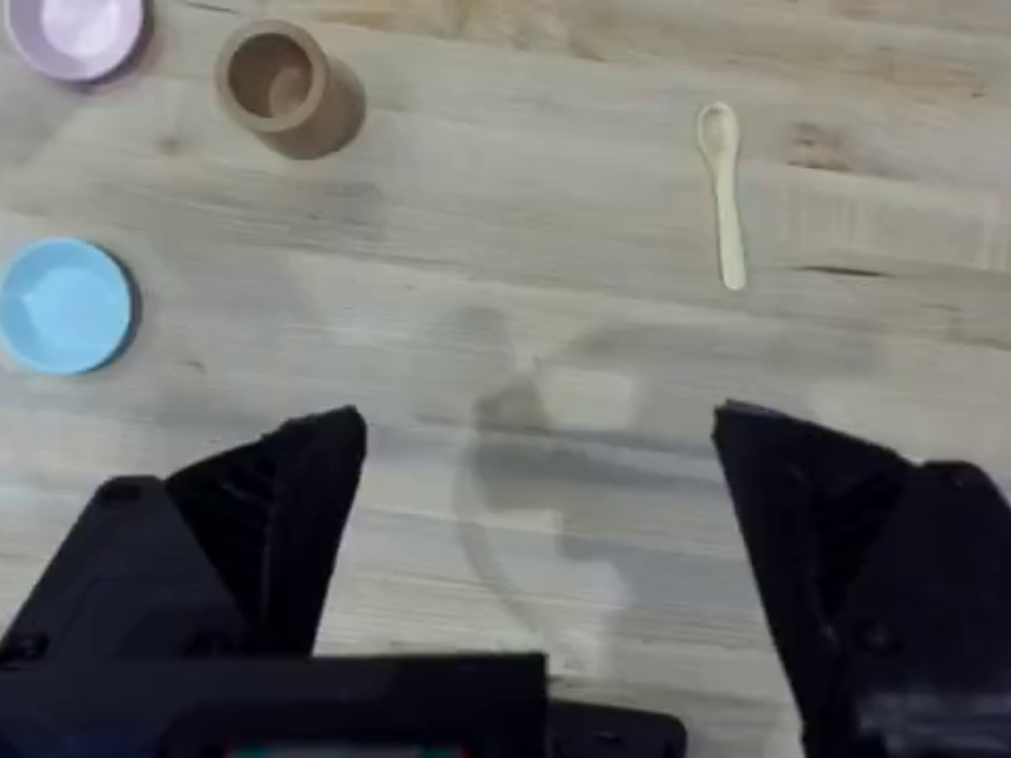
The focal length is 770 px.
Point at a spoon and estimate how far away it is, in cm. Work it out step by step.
Pixel: (723, 190)
Opposite edges: (716, 101), (725, 287)
Span in the image = √((725 - 716)² + (287 - 101)²) = 186 px
Real span ≈ 11.0 cm
Distance = focal length × real span / span in the image = 770 × 11.0 / 186 = 45.5 cm
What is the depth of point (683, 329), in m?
0.46
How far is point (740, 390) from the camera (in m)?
0.46
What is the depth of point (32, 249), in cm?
44.4
